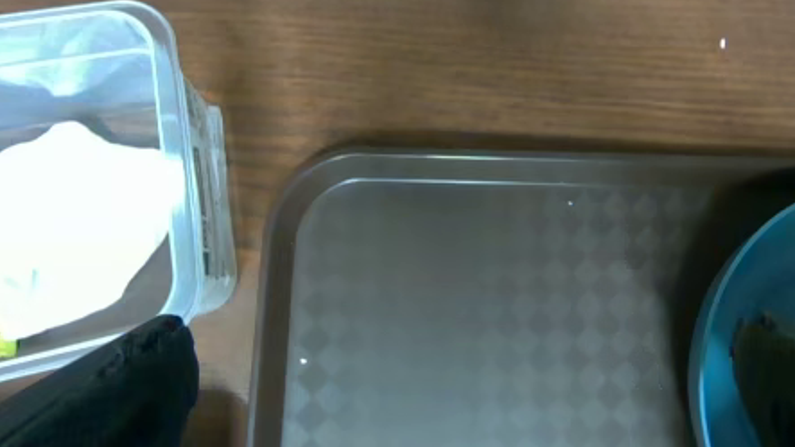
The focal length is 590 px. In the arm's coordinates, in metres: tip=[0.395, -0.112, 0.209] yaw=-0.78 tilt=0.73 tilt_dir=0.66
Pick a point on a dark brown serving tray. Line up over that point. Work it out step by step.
Dark brown serving tray: at (485, 279)
Where the gripper would land: (409, 314)
Offset right in the image ≈ 0.040 m
Offset up in the image ≈ 0.018 m
Image right, in the arm's axes = (cos(yaw), sin(yaw)) = (cos(-0.78), sin(-0.78)) = (0.711, -0.703)
Image up, in the arm's axes = (-sin(yaw), cos(yaw)) = (0.703, 0.711)
Move = offset right × image right + offset up × image up = 0.040 × (0.711, -0.703) + 0.018 × (0.703, 0.711) = (0.041, -0.015) m
Goal = tip + move = (0.395, -0.112) + (0.041, -0.015) = (0.436, -0.127) m
Length of the move = √(0.041² + (-0.015)²) = 0.044 m
Lined up before the move (within 0.02 m)? 0.044 ≥ 0.02, so no
